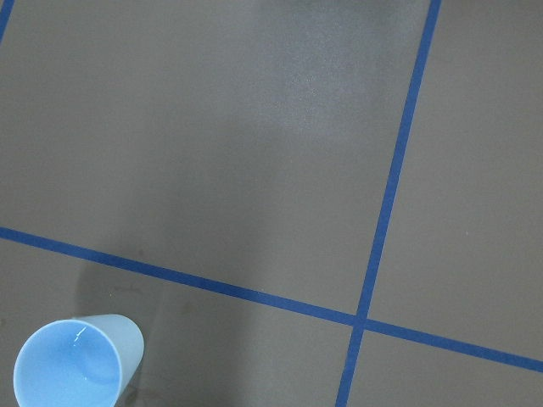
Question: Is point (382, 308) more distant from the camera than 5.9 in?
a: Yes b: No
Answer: a

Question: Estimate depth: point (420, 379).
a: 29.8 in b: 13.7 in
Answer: b

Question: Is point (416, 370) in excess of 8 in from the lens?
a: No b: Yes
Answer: b

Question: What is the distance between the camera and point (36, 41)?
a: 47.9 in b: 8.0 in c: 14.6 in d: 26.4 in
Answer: c

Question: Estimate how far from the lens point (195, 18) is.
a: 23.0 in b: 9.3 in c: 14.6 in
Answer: c

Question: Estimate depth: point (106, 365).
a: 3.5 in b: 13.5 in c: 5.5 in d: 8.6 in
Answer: b

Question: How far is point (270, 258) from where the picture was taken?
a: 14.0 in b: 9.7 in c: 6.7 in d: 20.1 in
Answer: a

